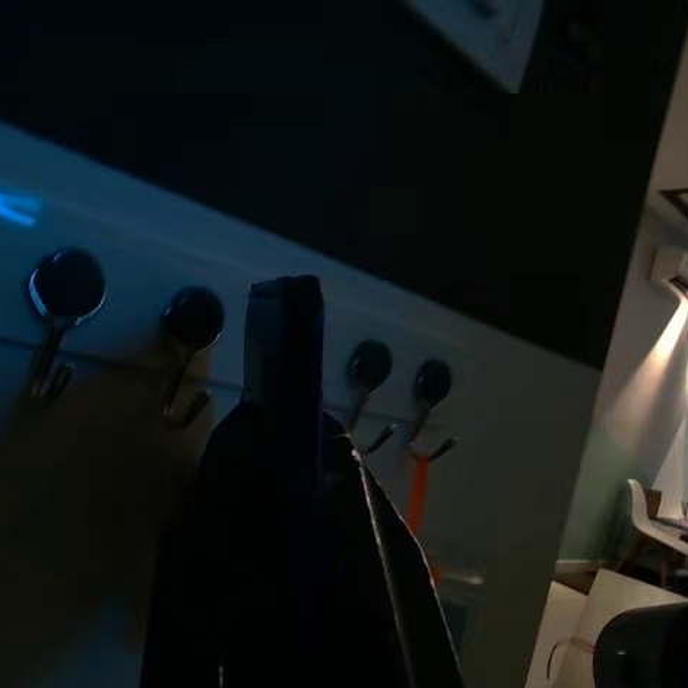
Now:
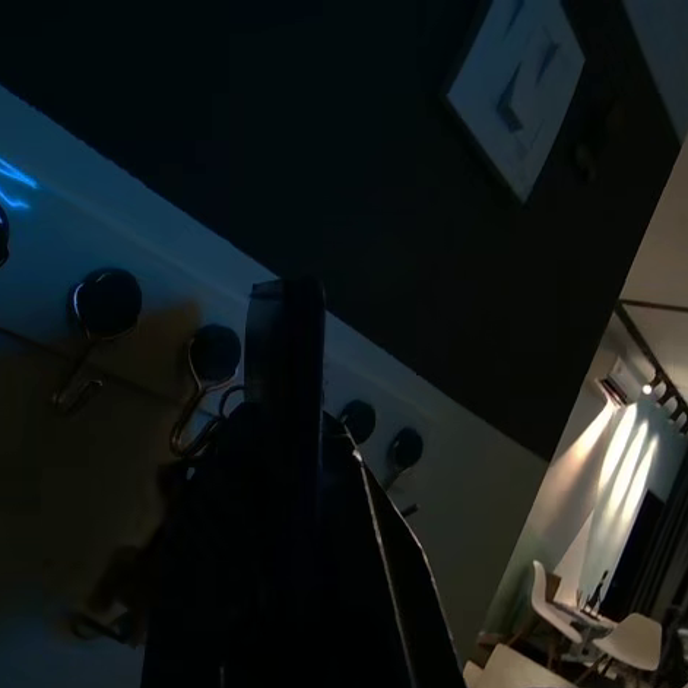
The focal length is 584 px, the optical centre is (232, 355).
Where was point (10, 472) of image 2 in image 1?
[6, 472]
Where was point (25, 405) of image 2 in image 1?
[6, 403]
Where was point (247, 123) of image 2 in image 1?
[182, 71]
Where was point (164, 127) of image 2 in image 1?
[90, 93]
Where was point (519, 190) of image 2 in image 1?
[507, 80]
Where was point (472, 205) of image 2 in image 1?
[457, 111]
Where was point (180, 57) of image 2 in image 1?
[92, 16]
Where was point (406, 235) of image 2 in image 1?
[388, 157]
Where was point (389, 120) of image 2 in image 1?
[342, 38]
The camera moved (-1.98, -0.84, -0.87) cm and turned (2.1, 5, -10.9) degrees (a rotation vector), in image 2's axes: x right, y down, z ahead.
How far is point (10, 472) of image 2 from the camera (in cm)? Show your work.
In image 1: (6, 472)
Lens distortion: small
With the camera's turn undone = (6, 472) rotated by (-2.1, -5, 10.9) degrees = (-78, 447)
Shift in x = -78 − 10 = -88 px
Pixels from centre = -78 − 232 = -310 px
Depth = (focal length × move right − pixels from centre × move ahead) / shift = (584 × (-1.98) − (-310) × (-0.87)) / (-88) = (-1156.32 − 269.7) / (-88) = -1426.02 / (-88) = 16.2 cm
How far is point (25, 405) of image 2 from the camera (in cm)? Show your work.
In image 1: (6, 403)
Lens distortion: small
With the camera's turn undone = (6, 403) rotated by (-2.1, -5, 10.9) degrees = (-63, 376)
Shift in x = -63 − 25 = -88 px
Pixels from centre = -63 − 232 = -295 px
Depth = (focal length × move right − pixels from centre × move ahead) / shift = (584 × (-1.98) − (-295) × (-0.87)) / (-88) = (-1156.32 − 256.65) / (-88) = -1412.97 / (-88) = 16.1 cm
